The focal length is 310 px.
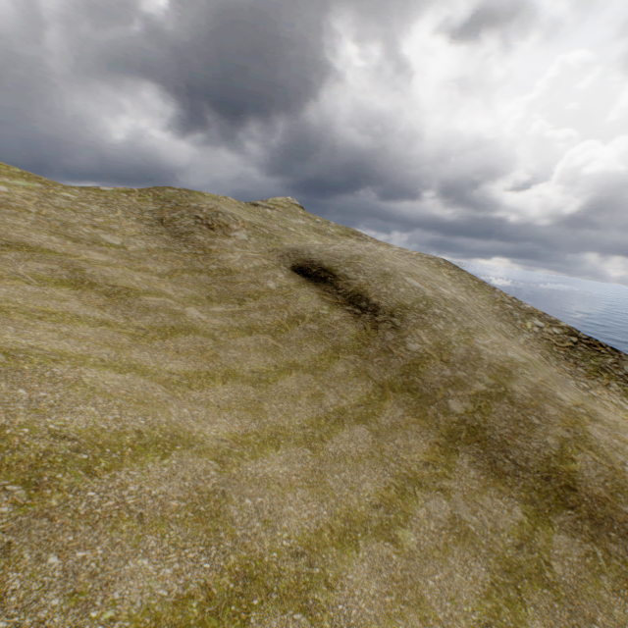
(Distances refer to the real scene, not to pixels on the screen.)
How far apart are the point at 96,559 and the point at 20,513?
1.20 meters

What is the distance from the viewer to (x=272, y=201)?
53.5 m

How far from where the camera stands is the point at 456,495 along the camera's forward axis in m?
9.87

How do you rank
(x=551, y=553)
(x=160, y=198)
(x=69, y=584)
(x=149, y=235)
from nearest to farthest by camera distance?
1. (x=69, y=584)
2. (x=551, y=553)
3. (x=149, y=235)
4. (x=160, y=198)

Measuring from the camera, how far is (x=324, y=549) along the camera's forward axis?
6629mm

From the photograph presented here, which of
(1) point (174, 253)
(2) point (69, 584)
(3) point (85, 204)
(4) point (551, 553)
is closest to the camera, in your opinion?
(2) point (69, 584)

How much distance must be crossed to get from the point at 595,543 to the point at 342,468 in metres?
7.70

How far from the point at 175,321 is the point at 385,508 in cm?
1023

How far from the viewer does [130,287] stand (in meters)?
13.7

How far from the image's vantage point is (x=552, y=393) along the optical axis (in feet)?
50.2

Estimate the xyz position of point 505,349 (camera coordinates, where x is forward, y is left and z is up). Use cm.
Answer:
(1831, -1119, -209)

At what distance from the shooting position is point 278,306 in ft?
58.5

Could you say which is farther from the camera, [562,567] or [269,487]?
[562,567]

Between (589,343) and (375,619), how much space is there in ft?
115

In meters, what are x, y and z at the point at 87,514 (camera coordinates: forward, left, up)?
(4.69, 3.38, -3.00)

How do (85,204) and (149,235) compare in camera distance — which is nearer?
(149,235)

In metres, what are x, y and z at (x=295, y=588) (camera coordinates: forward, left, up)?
(5.53, 0.32, -4.83)

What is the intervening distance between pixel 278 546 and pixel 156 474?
2702mm

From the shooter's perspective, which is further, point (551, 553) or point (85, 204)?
point (85, 204)

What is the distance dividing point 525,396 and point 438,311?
7.27m

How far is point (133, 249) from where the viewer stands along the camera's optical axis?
18.5 meters

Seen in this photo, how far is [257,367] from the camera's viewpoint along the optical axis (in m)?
12.4

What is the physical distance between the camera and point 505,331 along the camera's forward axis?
27.0 meters
